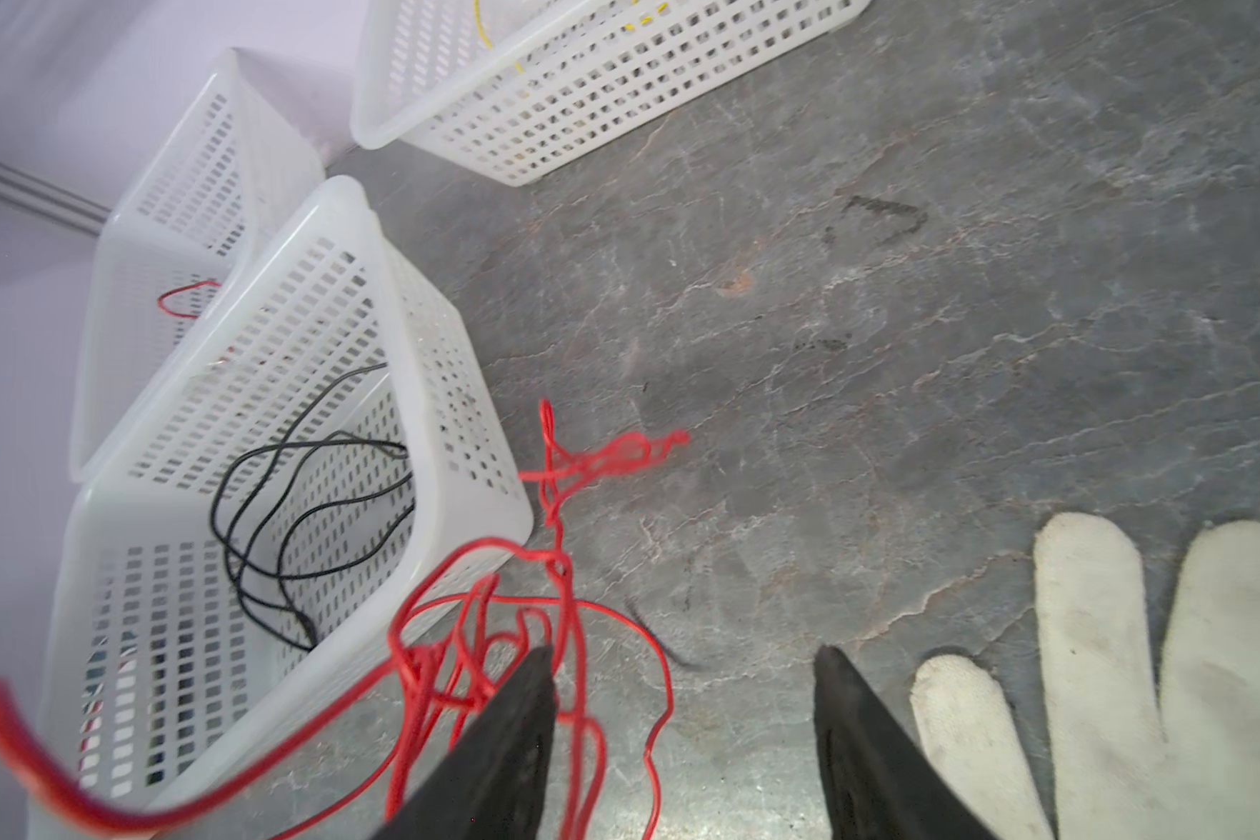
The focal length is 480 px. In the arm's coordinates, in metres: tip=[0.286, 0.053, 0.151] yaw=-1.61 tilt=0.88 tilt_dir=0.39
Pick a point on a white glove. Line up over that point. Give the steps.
White glove: pixel (1186, 768)
Going straight down, the gripper lands at: (819, 613)
Offset right in the image ≈ 0.111 m
Offset up in the image ≈ -0.039 m
Image right, in the arm's axes = (cos(yaw), sin(yaw)) = (cos(-1.61), sin(-1.61)) = (-0.039, -0.999)
Image up, in the arm's axes = (-sin(yaw), cos(yaw)) = (0.999, -0.039)
Move = offset right * image right + offset up * image up = 0.111 * (-0.039, -0.999) + (-0.039) * (0.999, -0.039) = (-0.043, -0.109) m
Goal = tip + move = (0.286, 0.053) + (-0.043, -0.109) = (0.243, -0.056) m
Distance to move = sqrt((-0.043)^2 + (-0.109)^2) = 0.117 m
Lined up already (within 0.02 m)? 0.117 >= 0.02, so no
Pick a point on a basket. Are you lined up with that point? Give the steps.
Basket: pixel (596, 61)
Going straight down, the gripper lands at: (819, 613)
Offset right in the image ≈ -0.083 m
Offset up in the image ≈ 0.270 m
Image right, in the arm's axes = (cos(yaw), sin(yaw)) = (cos(-1.61), sin(-1.61)) = (-0.039, -0.999)
Image up, in the arm's axes = (-sin(yaw), cos(yaw)) = (0.999, -0.039)
Move = offset right * image right + offset up * image up = -0.083 * (-0.039, -0.999) + 0.270 * (0.999, -0.039) = (0.273, 0.072) m
Goal = tip + move = (0.286, 0.053) + (0.273, 0.072) = (0.559, 0.125) m
Distance to move = sqrt(0.273^2 + 0.072^2) = 0.282 m
Lined up (within 0.02 m)? 0.282 >= 0.02, so no
